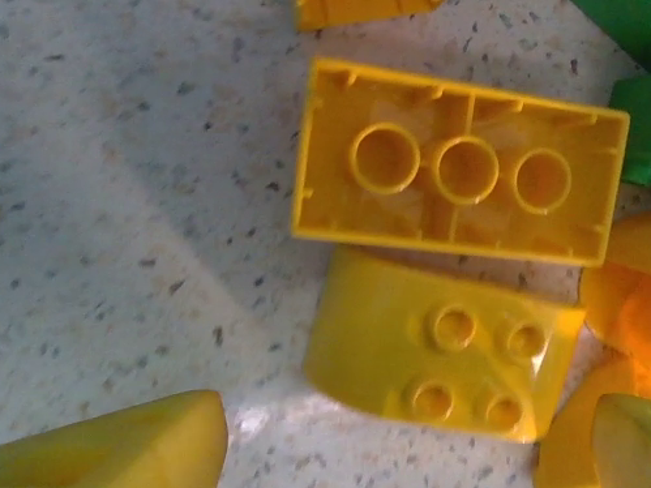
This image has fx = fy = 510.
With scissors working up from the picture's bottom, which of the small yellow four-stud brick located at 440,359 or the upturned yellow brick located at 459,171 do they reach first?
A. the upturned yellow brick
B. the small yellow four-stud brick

B

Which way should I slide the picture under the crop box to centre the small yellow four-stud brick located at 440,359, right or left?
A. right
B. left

B

